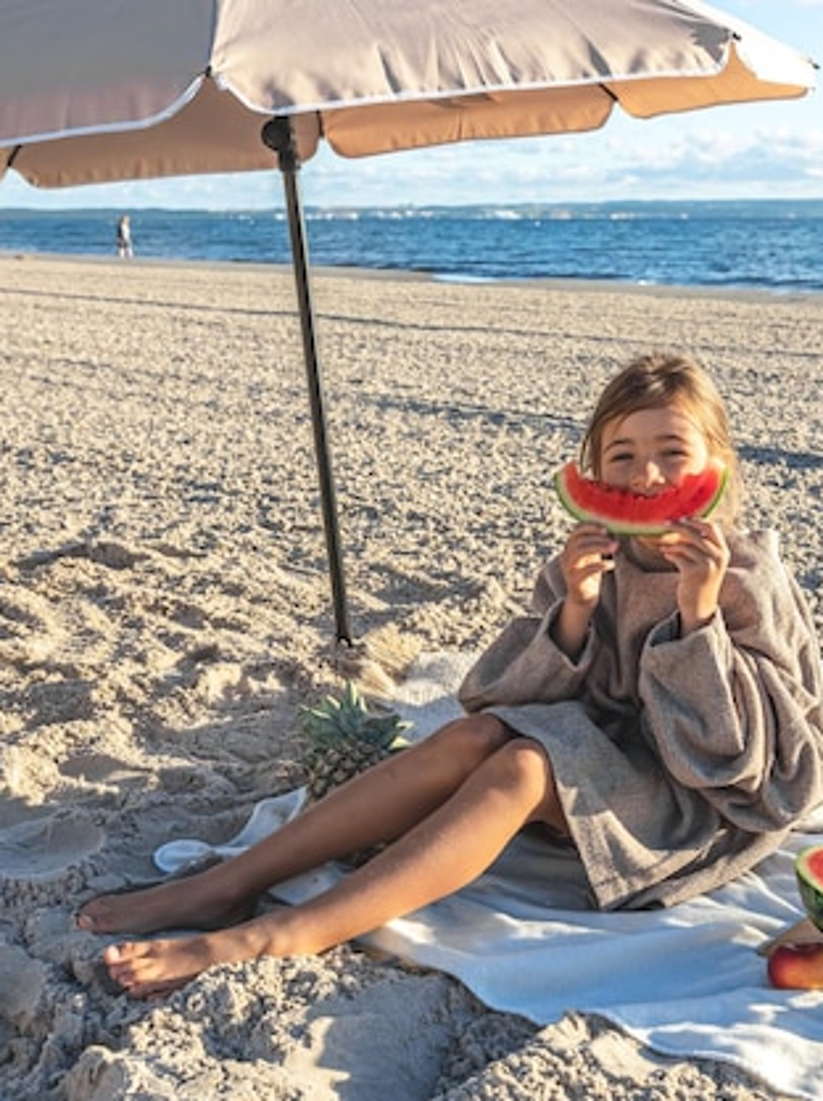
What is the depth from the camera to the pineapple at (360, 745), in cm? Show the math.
Edge pixels: (304, 787), (408, 724)
True span parallel to the image plane ≈ 30.7 cm
Apparent span = √((408 - 304)² + (787 - 724)²) = 122 px
Focal length ≈ 1460 px
Depth = focal length × true span / apparent span = 1460 × 30.7 / 122 = 367.4 cm
